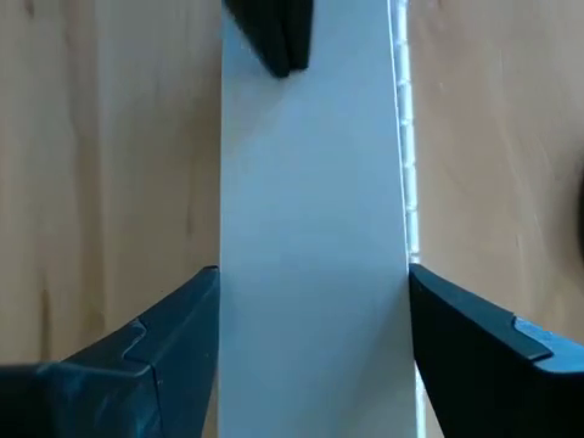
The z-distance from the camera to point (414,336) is 97 mm.
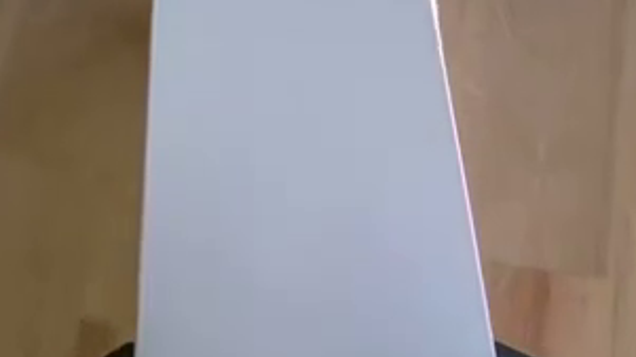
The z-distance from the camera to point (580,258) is 179 mm.
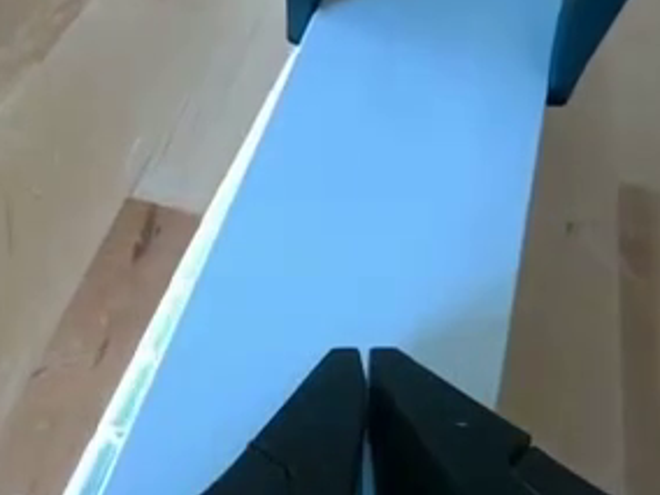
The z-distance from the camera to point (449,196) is 130 mm.
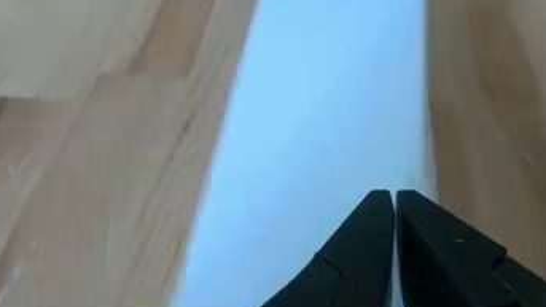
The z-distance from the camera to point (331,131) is 124 mm.
